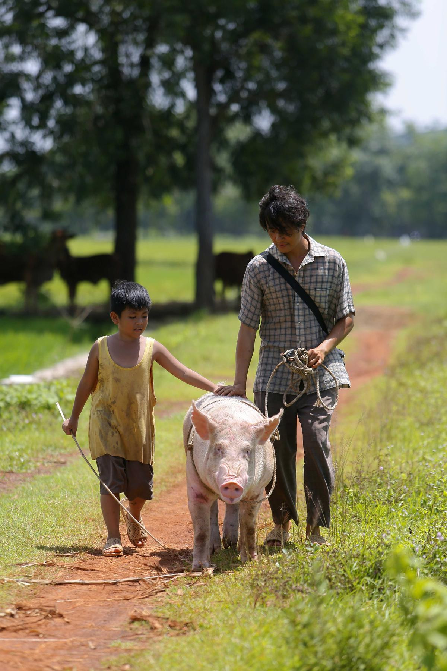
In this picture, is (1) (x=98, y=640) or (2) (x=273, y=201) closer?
(1) (x=98, y=640)

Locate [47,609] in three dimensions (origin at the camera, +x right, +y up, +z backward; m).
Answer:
(-0.93, -1.44, -8.16)

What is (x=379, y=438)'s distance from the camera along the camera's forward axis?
15570 mm

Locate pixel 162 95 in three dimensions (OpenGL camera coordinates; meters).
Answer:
(-1.37, 5.39, -34.91)

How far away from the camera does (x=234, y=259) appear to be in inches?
1591

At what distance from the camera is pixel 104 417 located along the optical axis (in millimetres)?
10398

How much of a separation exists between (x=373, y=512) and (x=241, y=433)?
217 centimetres

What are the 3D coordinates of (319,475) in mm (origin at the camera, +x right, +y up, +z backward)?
(624, -915, -10109)

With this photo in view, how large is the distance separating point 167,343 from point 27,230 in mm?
7984

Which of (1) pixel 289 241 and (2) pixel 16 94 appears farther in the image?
(2) pixel 16 94

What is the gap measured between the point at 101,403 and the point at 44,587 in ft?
5.99

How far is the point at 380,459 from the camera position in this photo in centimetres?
1318

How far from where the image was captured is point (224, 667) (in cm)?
666

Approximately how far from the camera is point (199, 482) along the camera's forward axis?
9500 millimetres

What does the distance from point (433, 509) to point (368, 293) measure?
3994 centimetres

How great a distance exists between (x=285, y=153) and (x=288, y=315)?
93.1ft

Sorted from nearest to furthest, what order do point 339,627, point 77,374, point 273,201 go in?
point 339,627, point 273,201, point 77,374

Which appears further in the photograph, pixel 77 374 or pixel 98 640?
pixel 77 374

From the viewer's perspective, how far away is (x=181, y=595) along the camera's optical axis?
335 inches

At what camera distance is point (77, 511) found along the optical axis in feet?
40.1

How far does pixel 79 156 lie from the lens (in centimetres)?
3216

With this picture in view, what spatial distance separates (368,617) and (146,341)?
3745 mm

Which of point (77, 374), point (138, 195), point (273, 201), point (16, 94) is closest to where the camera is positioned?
point (273, 201)
